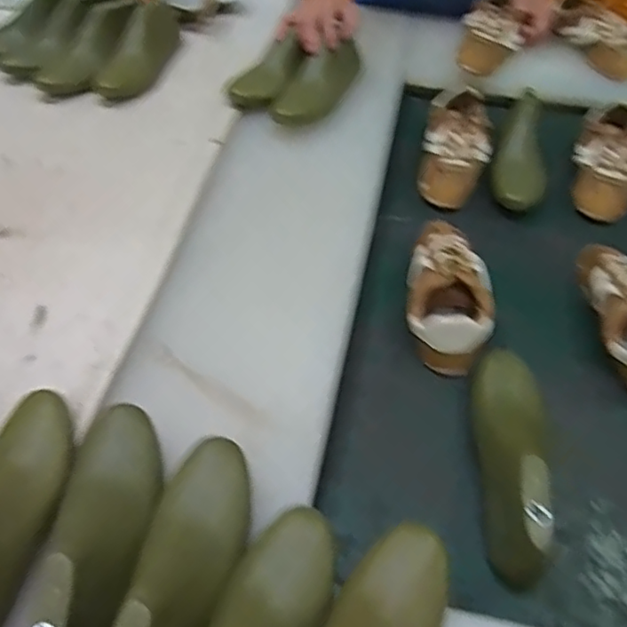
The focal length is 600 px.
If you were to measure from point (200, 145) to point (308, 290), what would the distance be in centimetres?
37.5

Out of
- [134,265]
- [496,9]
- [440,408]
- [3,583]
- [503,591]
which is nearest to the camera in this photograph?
[3,583]

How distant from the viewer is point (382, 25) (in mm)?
1144

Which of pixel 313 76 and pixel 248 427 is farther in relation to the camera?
pixel 313 76

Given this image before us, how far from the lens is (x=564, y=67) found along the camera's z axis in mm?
1046

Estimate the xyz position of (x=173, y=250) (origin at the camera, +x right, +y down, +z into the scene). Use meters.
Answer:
(-0.178, -0.081, 0.761)

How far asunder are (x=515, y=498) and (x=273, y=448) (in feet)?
0.764

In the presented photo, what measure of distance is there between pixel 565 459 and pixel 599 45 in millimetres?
772

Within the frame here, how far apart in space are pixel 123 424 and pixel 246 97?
58.1 centimetres

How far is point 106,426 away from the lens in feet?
1.855

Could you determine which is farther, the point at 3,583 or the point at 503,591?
the point at 503,591

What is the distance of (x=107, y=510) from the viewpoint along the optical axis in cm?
49.4

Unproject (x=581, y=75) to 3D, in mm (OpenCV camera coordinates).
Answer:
(468, -416, 1047)

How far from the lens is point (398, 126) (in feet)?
3.197

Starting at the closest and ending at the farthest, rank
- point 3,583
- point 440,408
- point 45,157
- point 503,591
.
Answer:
point 3,583, point 503,591, point 440,408, point 45,157

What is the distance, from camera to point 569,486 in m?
0.632

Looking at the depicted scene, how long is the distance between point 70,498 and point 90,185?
0.491 meters

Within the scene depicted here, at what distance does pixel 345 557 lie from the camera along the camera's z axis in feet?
1.766

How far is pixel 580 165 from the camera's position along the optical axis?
0.910 m

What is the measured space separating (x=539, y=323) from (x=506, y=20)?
24.69 inches

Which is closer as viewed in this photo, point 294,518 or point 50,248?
point 294,518

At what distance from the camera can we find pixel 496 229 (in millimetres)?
856

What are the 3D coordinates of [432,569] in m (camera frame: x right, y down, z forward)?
(0.096, 0.207, 0.484)
